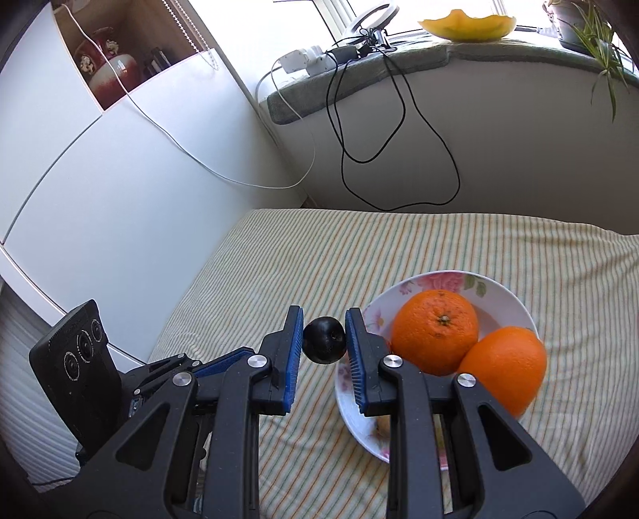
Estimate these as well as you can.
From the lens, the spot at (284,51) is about 21.5 inches away.
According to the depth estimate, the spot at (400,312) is 7.5 inches from the camera.
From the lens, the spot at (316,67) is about 16.5 inches away.
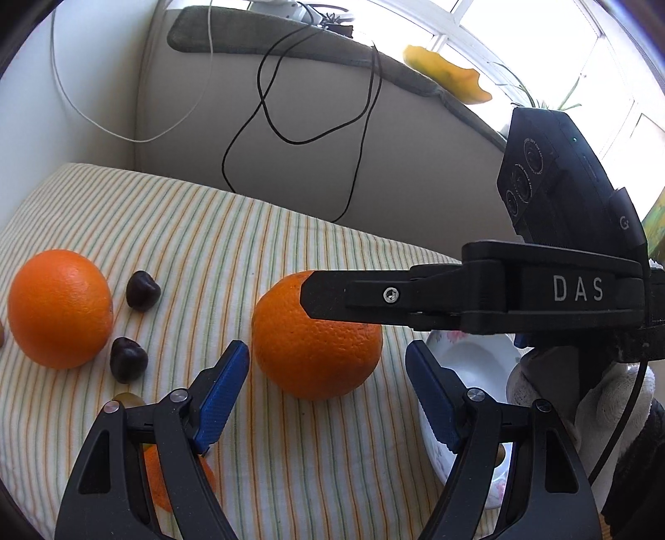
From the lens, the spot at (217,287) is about 6.5 inches away.
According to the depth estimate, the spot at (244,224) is 8.1 inches from the camera.
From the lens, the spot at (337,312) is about 3.4 inches away.
